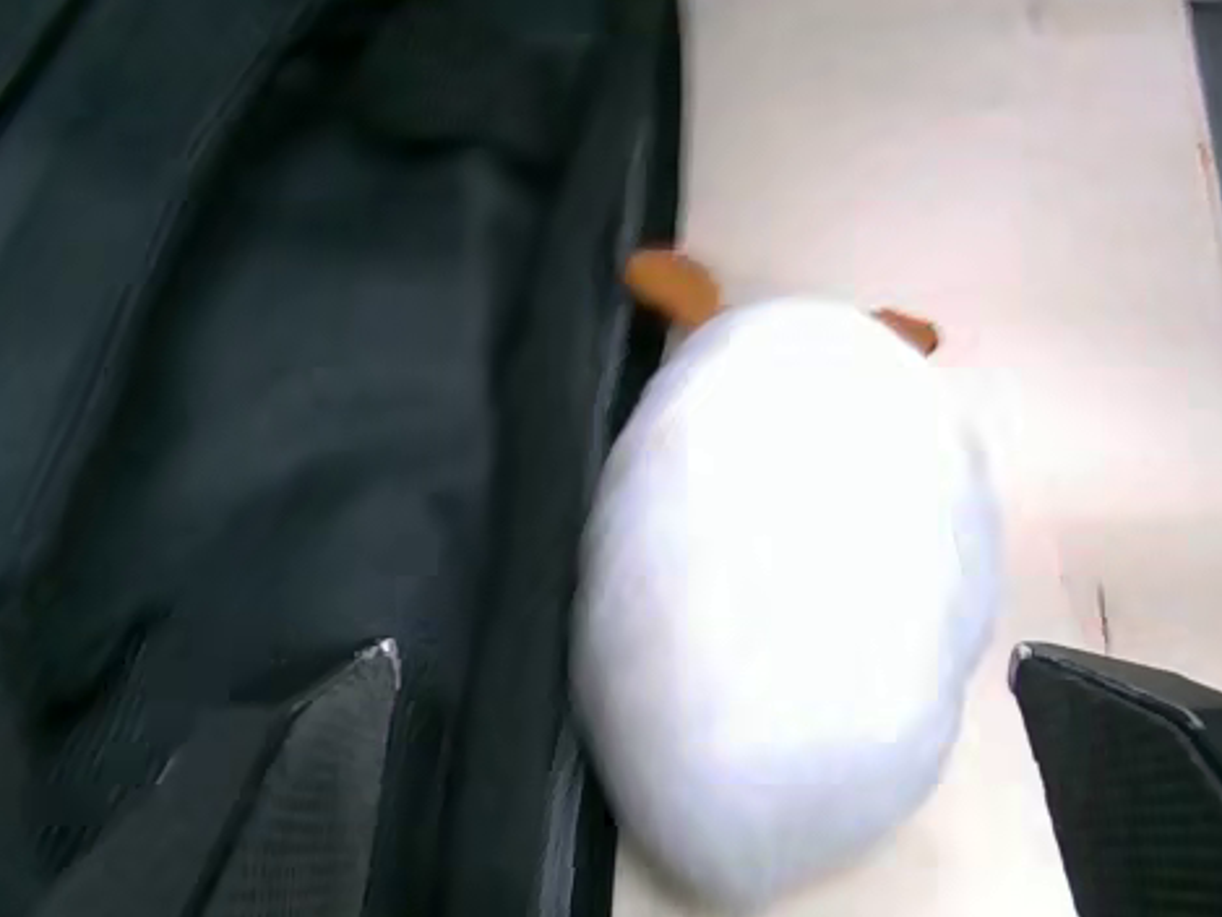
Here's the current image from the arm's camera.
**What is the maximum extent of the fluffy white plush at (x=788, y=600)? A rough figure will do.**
My estimate is 9 cm.

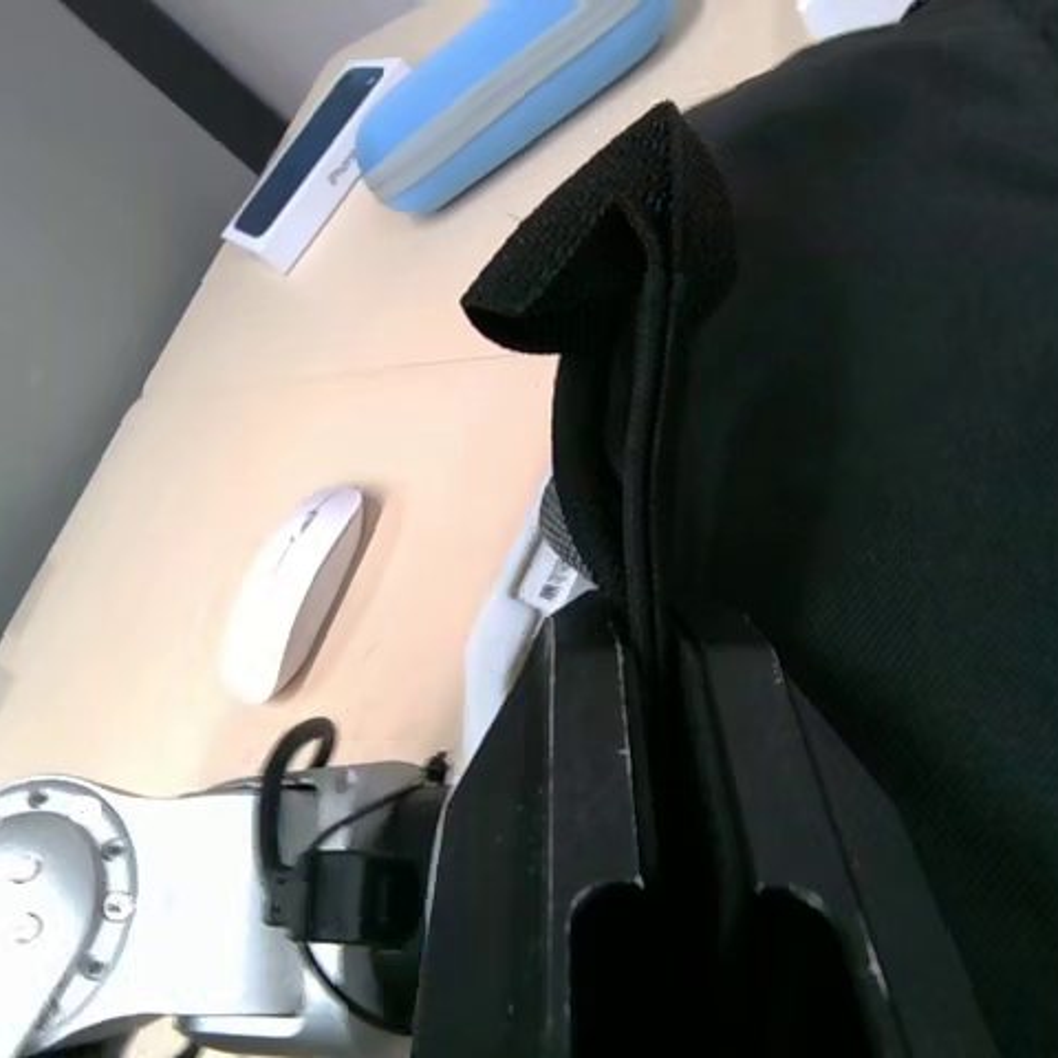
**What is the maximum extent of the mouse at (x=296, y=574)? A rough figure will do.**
My estimate is 10 cm.

